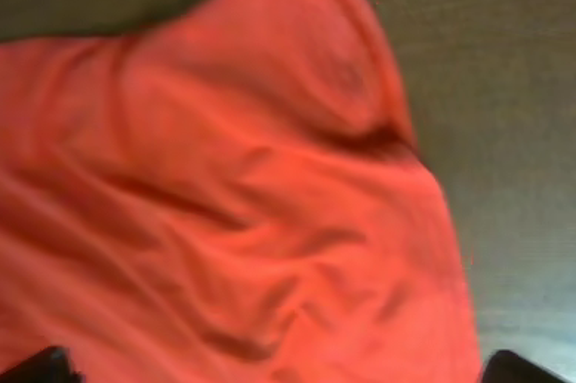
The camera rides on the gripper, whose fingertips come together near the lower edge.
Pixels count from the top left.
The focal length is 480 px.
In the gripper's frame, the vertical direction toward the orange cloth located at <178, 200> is down.
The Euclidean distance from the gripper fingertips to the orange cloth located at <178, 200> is 22.4cm.
